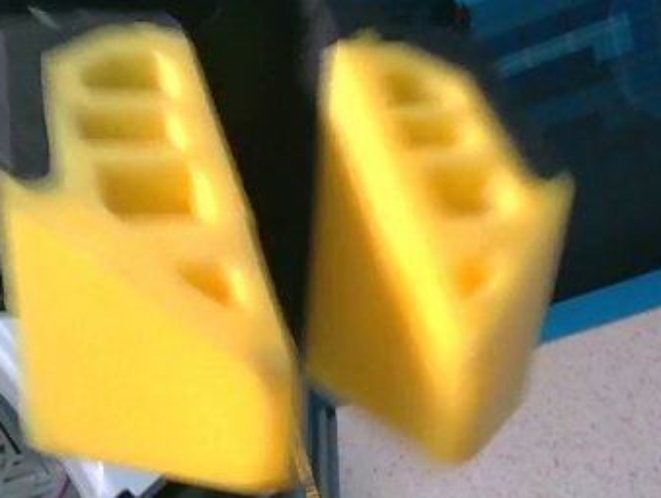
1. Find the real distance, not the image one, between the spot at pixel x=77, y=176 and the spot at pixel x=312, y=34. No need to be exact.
2 in
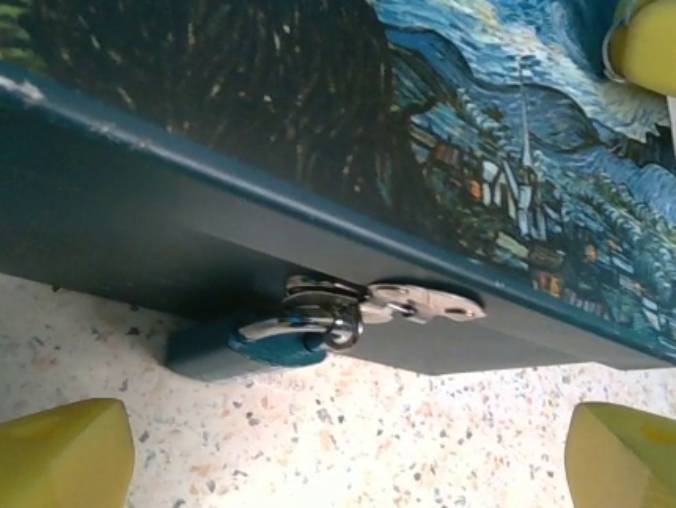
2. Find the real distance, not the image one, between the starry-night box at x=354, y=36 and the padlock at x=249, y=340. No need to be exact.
2 in
